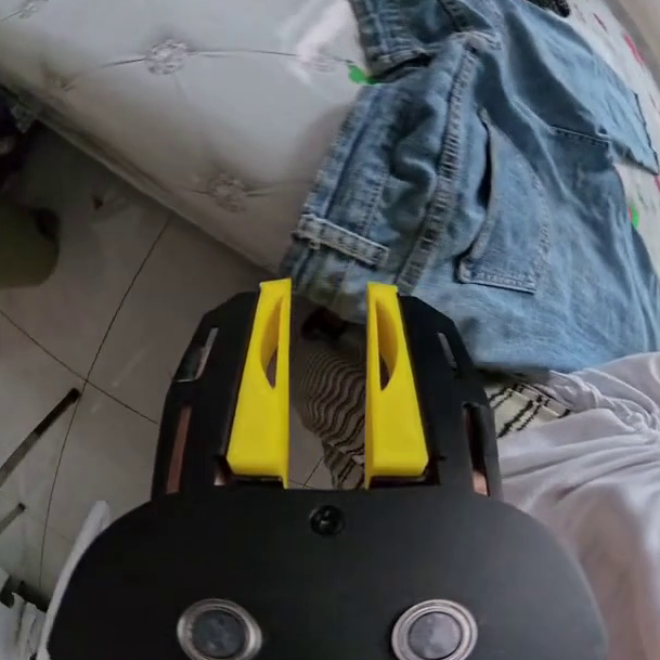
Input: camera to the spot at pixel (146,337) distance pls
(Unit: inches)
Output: approximately 37.8 inches
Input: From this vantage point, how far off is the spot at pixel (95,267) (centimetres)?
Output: approximately 86.5 centimetres
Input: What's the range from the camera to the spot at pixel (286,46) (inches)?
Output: approximately 7.4 inches
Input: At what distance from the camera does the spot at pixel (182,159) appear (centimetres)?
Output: approximately 20.3 centimetres
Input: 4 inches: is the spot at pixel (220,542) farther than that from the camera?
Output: no
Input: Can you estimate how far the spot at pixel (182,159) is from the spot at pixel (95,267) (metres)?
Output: approximately 0.964 metres
